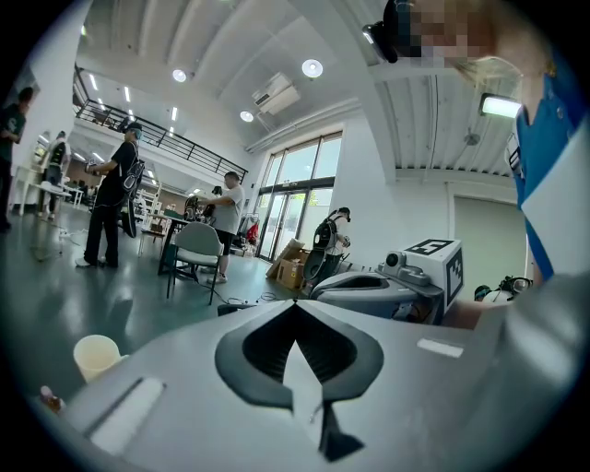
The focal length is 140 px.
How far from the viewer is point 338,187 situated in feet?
9.899

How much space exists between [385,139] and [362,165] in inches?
53.90

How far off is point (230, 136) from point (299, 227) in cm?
530.5

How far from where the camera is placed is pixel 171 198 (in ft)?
19.050

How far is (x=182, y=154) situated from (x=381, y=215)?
22.279 ft

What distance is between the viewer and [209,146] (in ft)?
15.585

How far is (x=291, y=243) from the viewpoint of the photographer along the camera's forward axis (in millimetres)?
2700

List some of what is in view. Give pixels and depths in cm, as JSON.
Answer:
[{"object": "grey chair", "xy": [194, 248], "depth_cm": 109.5}]

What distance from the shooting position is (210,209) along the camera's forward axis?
172.1 centimetres

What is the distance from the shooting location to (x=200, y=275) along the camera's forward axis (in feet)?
5.985

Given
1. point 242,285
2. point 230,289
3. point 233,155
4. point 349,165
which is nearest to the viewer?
point 230,289

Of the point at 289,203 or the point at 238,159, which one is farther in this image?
the point at 238,159

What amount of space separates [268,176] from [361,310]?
6.015m

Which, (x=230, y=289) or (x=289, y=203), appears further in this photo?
(x=289, y=203)

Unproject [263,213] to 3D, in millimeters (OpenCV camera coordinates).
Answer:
(-1146, -702, 5108)

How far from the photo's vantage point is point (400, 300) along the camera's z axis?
104 millimetres

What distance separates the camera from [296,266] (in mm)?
2411

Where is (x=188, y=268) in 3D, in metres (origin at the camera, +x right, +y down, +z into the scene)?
(-1.617, 0.564, 1.806)
